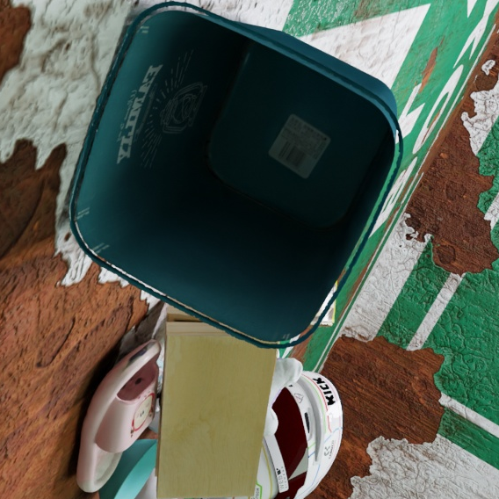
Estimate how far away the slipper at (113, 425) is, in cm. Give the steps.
Edge pixels: (157, 339), (82, 489)
Physical size across the view: about 18.5 cm
Size in the image = sqrt((157 - 82)^2 + (489 - 339)^2) = 168 px
Focal length: about 810 px
Distance from the camera = focal length * physical size / size in the image = 810 * 18.5 / 168 = 89.2 cm
